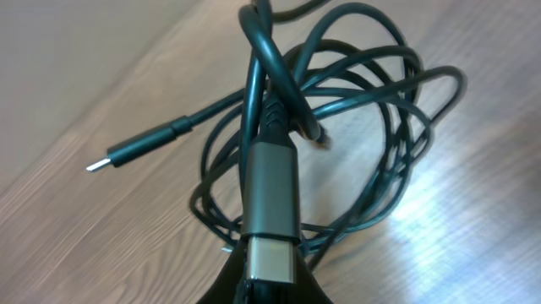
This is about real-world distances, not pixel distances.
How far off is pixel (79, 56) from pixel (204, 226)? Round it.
Pixel (204, 226) and pixel (79, 56) are 28 cm apart.
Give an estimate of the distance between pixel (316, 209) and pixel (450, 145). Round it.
The straight-line distance between pixel (316, 209) and pixel (450, 145) is 14 cm.
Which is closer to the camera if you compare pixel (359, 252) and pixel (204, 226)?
Comparing how far pixel (359, 252) and pixel (204, 226) are from the camera, the nearer is pixel (359, 252).
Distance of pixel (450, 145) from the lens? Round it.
The picture puts pixel (450, 145) at a depth of 25 cm.
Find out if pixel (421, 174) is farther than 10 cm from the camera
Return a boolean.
true
